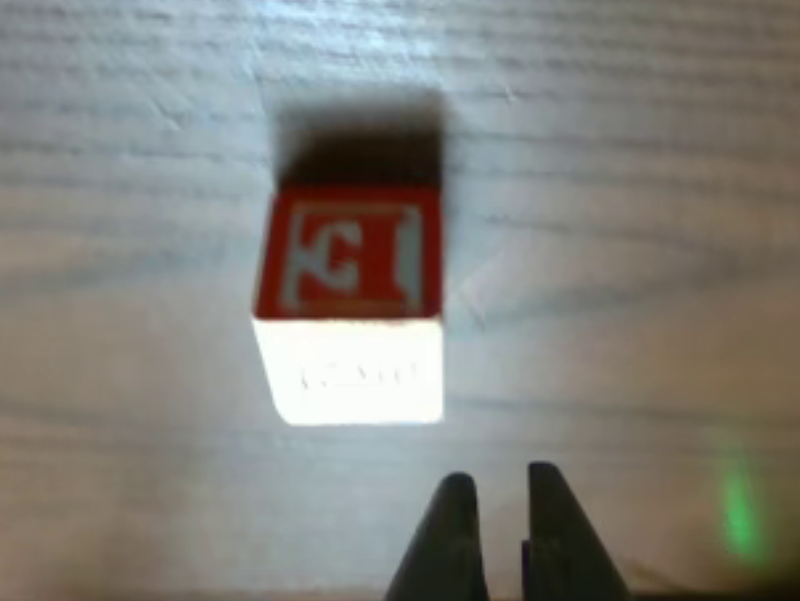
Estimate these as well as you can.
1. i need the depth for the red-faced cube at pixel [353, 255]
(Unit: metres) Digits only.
0.143
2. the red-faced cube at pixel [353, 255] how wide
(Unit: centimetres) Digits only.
2.9
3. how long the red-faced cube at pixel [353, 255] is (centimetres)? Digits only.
4.2
